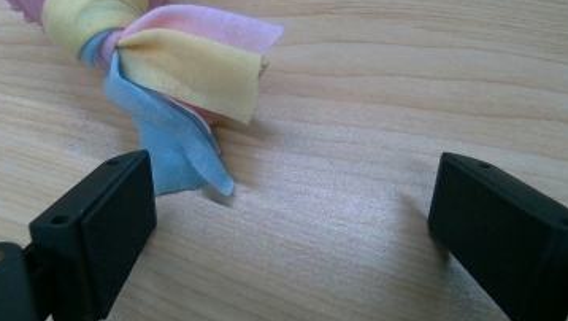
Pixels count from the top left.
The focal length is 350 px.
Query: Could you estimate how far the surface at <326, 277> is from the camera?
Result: Roughly 0.094 meters.
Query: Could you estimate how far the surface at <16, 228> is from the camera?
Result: Roughly 0.094 meters.
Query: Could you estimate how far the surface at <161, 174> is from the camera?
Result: Roughly 0.101 meters.
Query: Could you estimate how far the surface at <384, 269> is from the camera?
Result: Roughly 0.096 meters.
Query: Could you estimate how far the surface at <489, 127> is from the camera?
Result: Roughly 0.119 meters.
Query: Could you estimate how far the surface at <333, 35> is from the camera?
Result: Roughly 0.134 meters.
